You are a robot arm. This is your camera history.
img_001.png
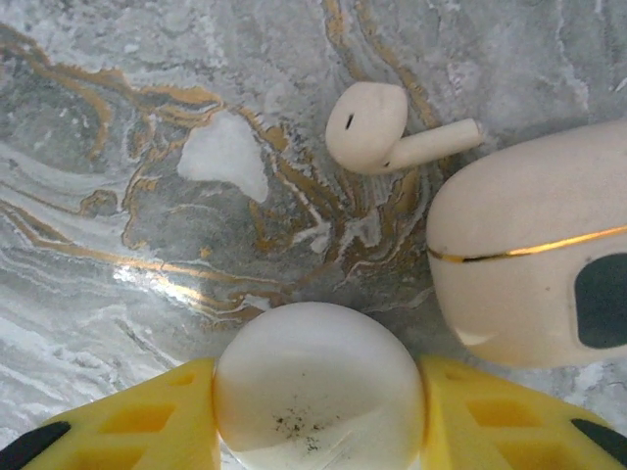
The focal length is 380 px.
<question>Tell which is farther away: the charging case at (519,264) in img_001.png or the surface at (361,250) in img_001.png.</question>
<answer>The surface at (361,250) in img_001.png.</answer>
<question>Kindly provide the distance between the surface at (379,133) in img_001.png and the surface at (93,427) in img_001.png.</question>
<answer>2.8in.</answer>
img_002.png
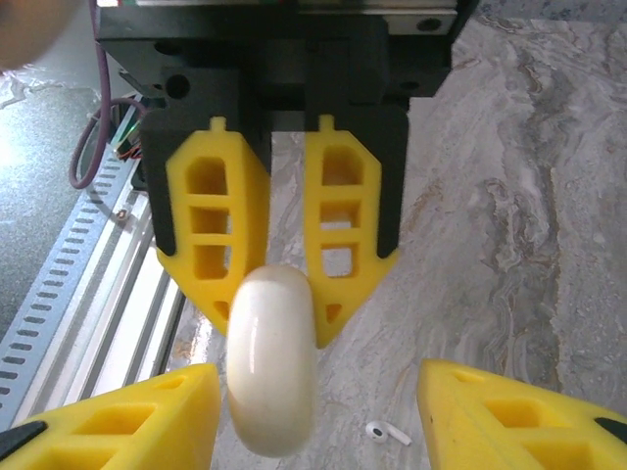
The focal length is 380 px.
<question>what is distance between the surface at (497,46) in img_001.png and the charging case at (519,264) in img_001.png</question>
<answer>1.8in.</answer>
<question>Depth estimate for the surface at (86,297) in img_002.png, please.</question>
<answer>12.8in.</answer>
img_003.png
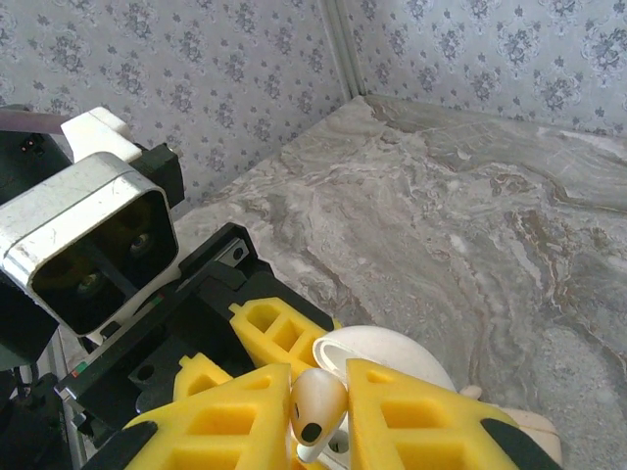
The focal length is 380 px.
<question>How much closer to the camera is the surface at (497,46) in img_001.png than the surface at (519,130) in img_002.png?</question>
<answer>13.6in.</answer>
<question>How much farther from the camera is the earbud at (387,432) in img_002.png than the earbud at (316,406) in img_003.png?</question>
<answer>7.2in.</answer>
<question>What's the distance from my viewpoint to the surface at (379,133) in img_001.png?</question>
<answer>2.8in.</answer>
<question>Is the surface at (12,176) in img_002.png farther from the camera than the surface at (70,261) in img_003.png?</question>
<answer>Yep.</answer>
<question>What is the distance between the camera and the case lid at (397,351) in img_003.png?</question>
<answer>4.4in.</answer>
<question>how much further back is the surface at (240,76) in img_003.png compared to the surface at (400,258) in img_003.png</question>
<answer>10.3in.</answer>
